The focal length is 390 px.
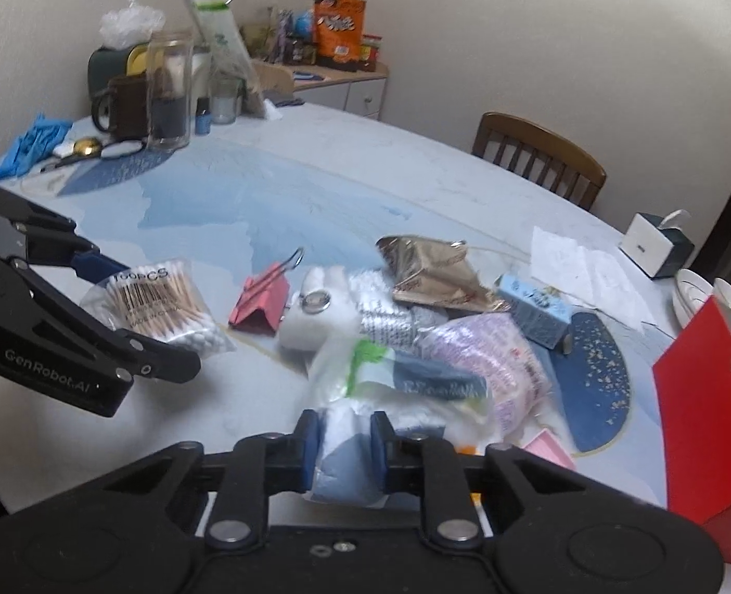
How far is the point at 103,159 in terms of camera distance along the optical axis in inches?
17.24

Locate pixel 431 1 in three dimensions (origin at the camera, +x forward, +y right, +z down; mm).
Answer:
(1020, 233, -1007)

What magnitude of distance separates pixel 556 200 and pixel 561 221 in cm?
10.1

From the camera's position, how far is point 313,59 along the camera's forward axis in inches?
43.04

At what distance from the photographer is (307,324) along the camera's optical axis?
0.735ft

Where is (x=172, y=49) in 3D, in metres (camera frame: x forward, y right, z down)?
(0.389, -0.247, -0.335)

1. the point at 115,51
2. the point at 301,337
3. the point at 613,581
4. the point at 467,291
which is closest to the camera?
the point at 613,581

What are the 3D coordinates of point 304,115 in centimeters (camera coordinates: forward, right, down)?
(69.3, -11.4, -35.7)

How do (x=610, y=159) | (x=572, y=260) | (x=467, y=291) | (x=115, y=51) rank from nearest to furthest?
(x=467, y=291)
(x=572, y=260)
(x=115, y=51)
(x=610, y=159)

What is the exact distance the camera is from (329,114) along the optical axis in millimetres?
723

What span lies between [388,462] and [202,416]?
5.99 inches

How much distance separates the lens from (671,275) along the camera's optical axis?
21.22 inches

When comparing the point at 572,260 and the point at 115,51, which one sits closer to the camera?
the point at 572,260

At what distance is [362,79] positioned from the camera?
1.068 metres

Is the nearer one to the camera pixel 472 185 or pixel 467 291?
pixel 467 291

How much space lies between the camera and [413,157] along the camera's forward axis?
60.8 centimetres

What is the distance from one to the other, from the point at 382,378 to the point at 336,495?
0.174 feet

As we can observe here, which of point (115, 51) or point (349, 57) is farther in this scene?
point (349, 57)

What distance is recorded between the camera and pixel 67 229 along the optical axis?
178 millimetres

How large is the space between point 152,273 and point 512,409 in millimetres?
230

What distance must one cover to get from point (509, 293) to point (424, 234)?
13.5cm

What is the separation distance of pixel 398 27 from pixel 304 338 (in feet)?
4.352

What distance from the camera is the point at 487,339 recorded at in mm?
238
